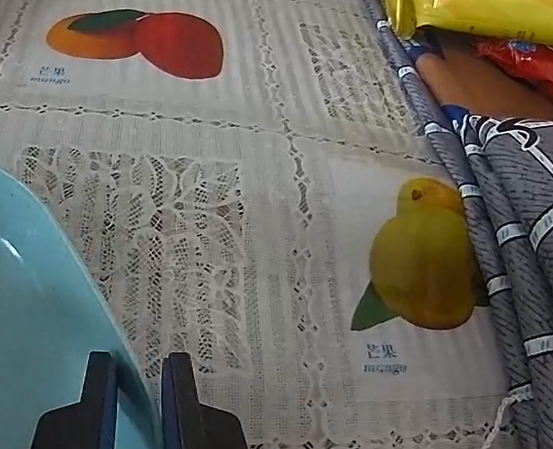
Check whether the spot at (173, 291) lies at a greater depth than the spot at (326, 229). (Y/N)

N.

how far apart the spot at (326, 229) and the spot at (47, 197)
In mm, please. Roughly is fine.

100 mm.

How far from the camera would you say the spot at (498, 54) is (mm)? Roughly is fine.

277 mm.

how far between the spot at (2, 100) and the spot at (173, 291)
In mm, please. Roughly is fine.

106 mm.

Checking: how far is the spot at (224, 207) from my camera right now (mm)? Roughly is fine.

181 mm.

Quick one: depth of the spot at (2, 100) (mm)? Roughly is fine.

179 mm.

